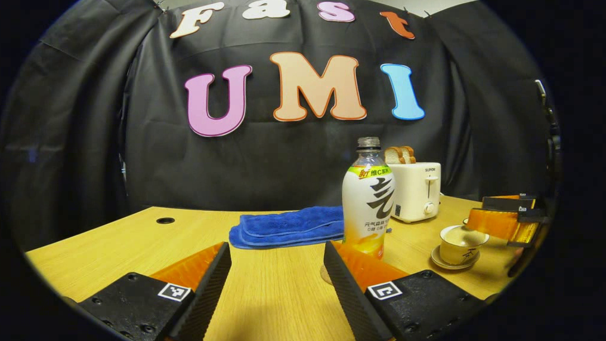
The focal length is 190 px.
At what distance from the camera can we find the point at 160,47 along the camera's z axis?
58.7 centimetres

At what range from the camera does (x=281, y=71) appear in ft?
2.155

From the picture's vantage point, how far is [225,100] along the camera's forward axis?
68.0 centimetres

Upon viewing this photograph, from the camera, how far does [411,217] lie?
1.462 ft

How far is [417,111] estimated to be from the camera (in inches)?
29.33

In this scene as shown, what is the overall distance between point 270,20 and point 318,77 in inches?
18.31

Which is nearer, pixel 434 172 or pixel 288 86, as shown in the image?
pixel 434 172

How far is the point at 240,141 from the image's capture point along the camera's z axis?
2.295 feet

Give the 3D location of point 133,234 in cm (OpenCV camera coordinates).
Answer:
(-39.2, 18.5, 29.4)

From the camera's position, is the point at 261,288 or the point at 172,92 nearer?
the point at 261,288

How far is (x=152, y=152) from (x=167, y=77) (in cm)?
43.0

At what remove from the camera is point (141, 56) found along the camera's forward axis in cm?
50.8

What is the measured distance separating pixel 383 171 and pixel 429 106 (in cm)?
83.9

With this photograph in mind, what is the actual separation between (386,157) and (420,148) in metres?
0.287

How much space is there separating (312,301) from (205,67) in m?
0.963

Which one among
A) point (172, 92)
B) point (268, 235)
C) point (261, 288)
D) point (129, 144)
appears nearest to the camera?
point (261, 288)

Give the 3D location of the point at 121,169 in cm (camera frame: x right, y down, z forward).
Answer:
(-72.7, 0.8, 51.3)

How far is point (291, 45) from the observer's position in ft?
2.175

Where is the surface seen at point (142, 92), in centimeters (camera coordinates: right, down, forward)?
(-69.2, -38.4, 55.1)

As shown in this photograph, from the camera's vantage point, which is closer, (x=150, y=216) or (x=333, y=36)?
(x=150, y=216)

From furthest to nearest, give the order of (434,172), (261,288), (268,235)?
(434,172)
(268,235)
(261,288)

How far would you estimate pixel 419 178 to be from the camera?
17.25 inches

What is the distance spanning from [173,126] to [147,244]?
607 millimetres
